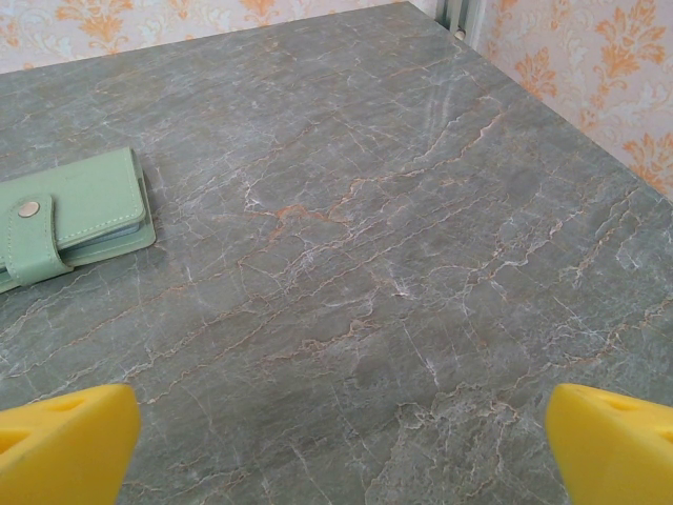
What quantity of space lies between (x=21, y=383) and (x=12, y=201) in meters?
0.101

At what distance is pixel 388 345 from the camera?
17.9 cm

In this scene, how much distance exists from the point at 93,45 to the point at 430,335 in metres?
0.388

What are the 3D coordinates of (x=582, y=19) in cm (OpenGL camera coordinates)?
(18.9, 18.0, -31.9)

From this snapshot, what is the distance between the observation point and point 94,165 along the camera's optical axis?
0.233m

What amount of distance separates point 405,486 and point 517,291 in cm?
10.1

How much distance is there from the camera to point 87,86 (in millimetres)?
334

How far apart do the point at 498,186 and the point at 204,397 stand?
0.193 metres

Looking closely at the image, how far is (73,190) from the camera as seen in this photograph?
0.716 feet

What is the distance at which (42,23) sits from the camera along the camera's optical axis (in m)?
0.344

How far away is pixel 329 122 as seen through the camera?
0.290m

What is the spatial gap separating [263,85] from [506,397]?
28.1cm

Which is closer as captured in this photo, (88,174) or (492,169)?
(88,174)

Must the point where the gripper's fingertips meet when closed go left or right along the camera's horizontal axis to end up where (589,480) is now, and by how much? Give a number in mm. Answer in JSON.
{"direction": "right", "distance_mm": 48}

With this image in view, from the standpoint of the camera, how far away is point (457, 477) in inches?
5.70

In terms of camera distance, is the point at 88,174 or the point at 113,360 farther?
the point at 88,174

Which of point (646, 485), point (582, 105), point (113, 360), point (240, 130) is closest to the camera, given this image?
point (646, 485)

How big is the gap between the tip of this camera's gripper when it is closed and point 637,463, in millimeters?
55

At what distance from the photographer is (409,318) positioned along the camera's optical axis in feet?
0.613

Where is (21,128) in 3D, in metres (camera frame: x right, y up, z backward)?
(-0.233, 0.088, -0.297)

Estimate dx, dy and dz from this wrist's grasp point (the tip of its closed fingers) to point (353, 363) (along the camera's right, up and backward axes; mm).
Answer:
(5, -13, -80)

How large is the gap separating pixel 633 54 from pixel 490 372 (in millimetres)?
266

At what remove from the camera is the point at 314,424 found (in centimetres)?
15.8

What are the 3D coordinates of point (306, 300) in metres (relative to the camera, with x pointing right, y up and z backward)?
(-0.016, -0.024, -0.195)

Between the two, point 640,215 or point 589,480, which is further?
point 640,215

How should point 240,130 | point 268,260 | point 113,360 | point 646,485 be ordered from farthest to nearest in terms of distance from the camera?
point 240,130 > point 268,260 > point 113,360 > point 646,485

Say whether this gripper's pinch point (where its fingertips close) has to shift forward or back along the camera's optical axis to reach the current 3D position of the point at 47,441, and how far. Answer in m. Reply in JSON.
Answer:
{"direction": "back", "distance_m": 0.027}
